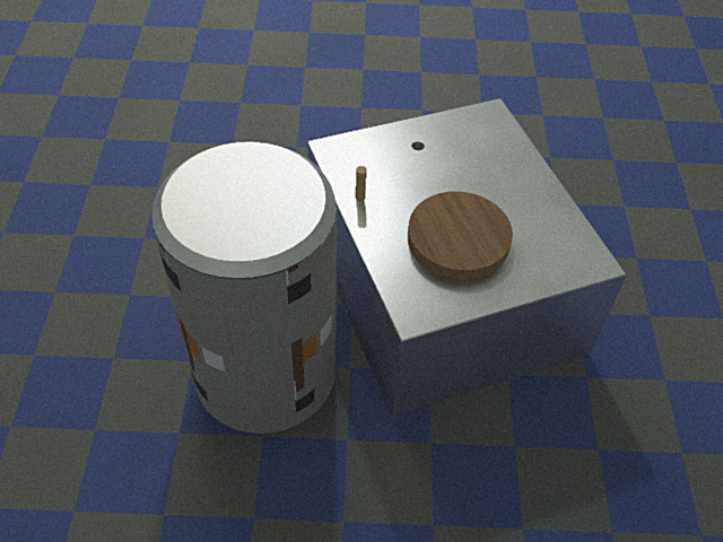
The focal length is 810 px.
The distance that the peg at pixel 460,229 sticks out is 0.007 m.
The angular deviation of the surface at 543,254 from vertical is 90 degrees.
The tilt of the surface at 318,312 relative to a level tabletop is 90 degrees.
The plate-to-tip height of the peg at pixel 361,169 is 0.018 m.
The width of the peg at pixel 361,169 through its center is 0.005 m.
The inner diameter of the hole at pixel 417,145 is 0.007 m.
